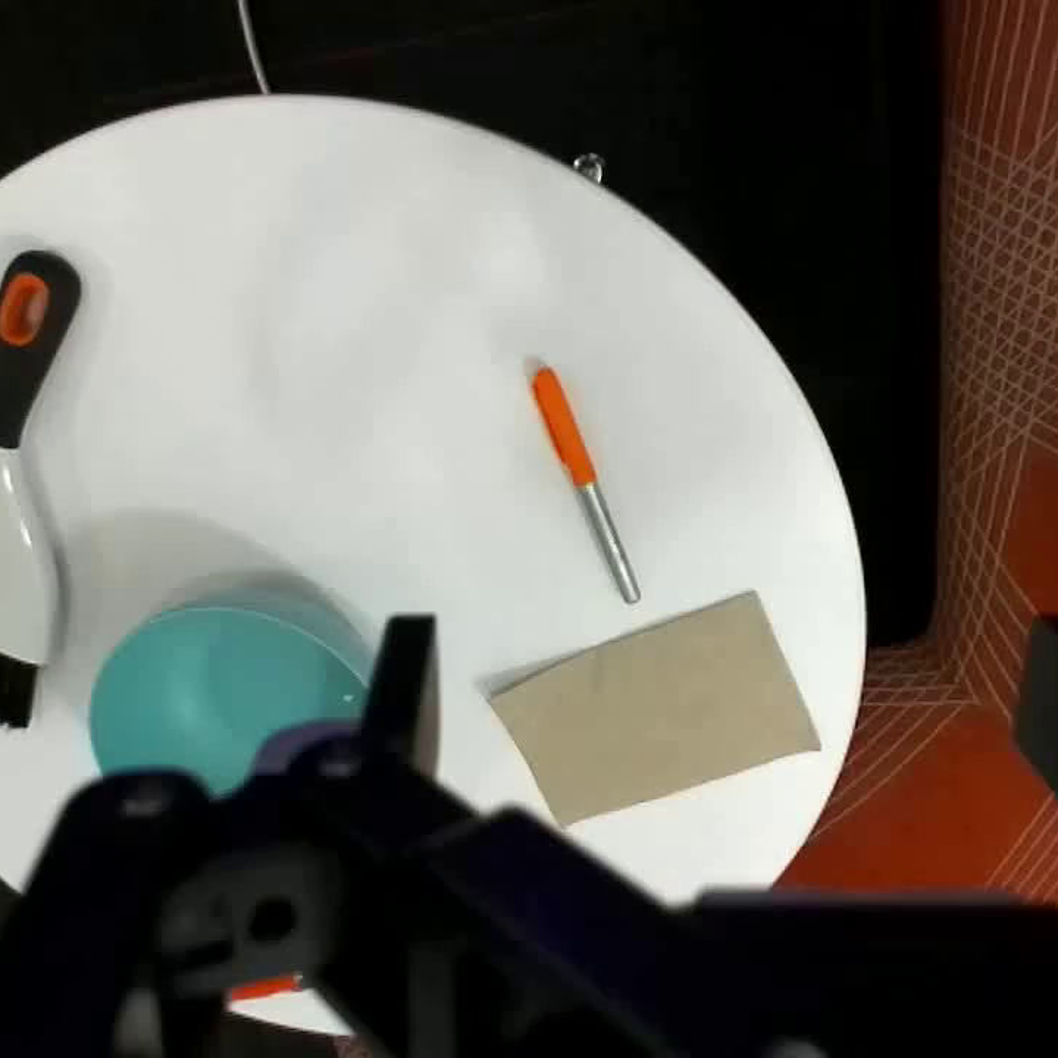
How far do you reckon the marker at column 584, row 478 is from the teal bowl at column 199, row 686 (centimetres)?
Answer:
26.5 cm
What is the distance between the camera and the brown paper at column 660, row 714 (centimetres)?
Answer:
63.6 cm
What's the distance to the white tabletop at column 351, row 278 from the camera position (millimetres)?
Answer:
541 mm
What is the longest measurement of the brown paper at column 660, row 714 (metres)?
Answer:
0.166 m
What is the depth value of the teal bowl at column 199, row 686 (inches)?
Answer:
25.2 in
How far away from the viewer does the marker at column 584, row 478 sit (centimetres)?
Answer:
57.1 cm
